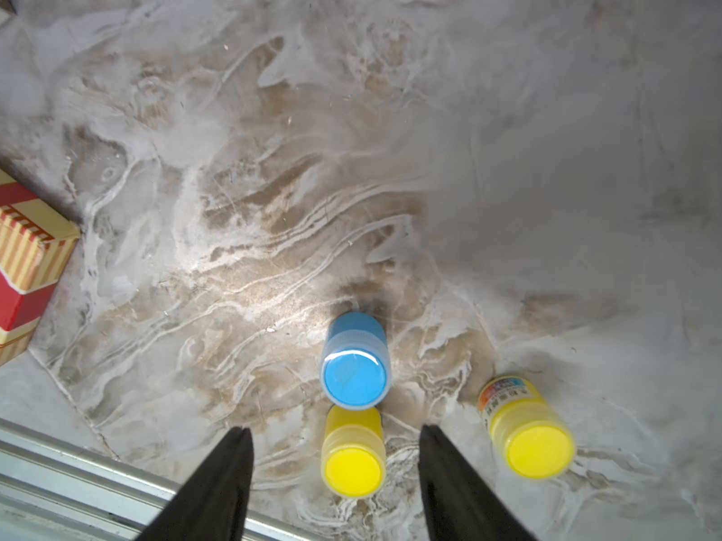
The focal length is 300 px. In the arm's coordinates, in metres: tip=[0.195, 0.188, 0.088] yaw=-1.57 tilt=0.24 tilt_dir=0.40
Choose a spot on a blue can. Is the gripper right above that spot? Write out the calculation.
Blue can: pixel (354, 374)
Spot straight below the gripper: (347, 363)
Offset right in the picture ~ 0.003 m
Offset up in the picture ~ -0.005 m
Picture right, in the arm's axes = (cos(yaw), sin(yaw)) = (cos(-1.57), sin(-1.57)) = (0.001, -1.000)
Picture up, in the arm's axes = (-sin(yaw), cos(yaw)) = (1.000, 0.001)
Move = offset right * picture right + offset up * picture up = 0.003 * (0.001, -1.000) + (-0.005) * (1.000, 0.001) = (-0.005, -0.003) m
Goal = tip + move = (0.195, 0.188) + (-0.005, -0.003) = (0.190, 0.185) m
Distance to move = sqrt((-0.005)**2 + (-0.003)**2) = 0.006 m
Lined up (within 0.02 m)? 0.006 < 0.02, so yes
